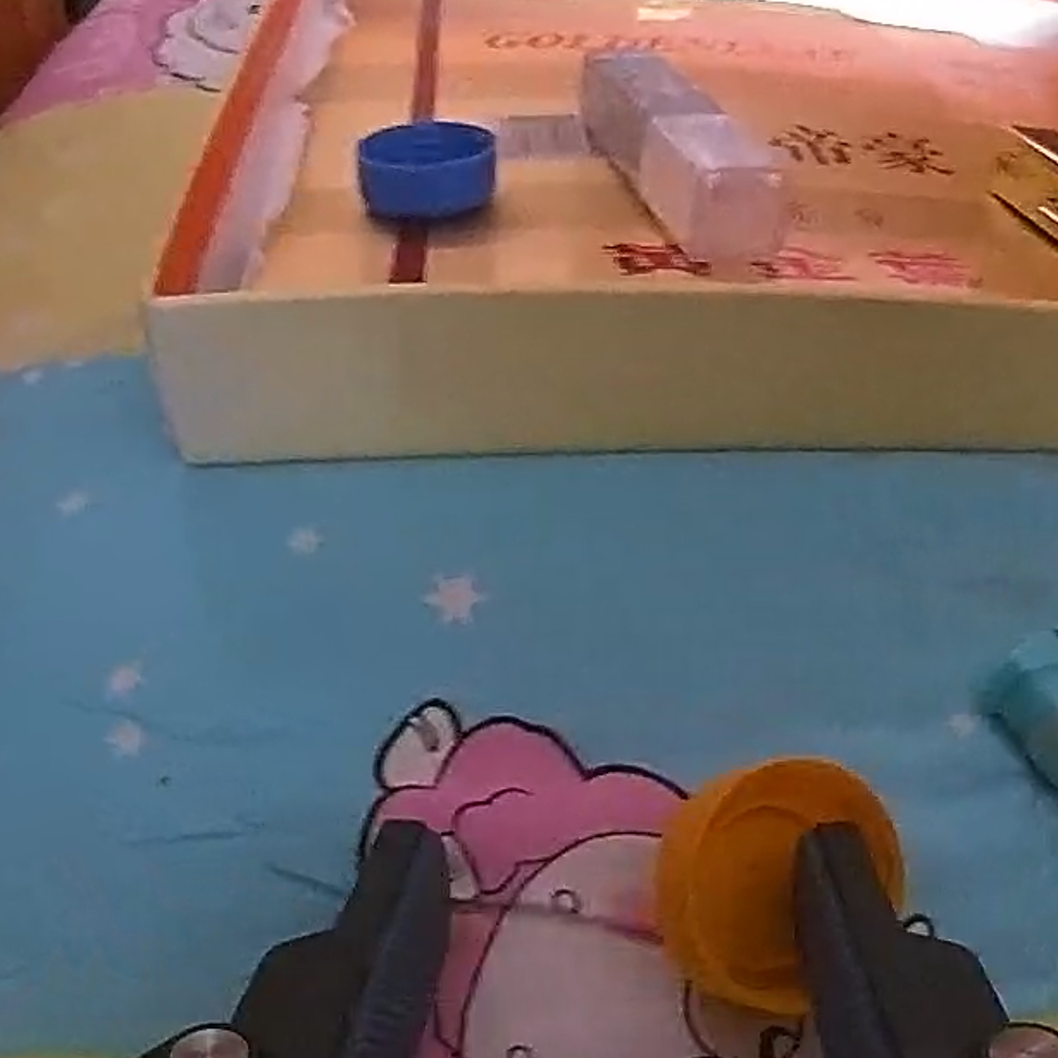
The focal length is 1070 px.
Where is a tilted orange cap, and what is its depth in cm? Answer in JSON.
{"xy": [783, 883], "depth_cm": 11.8}
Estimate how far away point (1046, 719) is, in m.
0.141
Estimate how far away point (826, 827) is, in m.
0.113
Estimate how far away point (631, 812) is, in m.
0.135
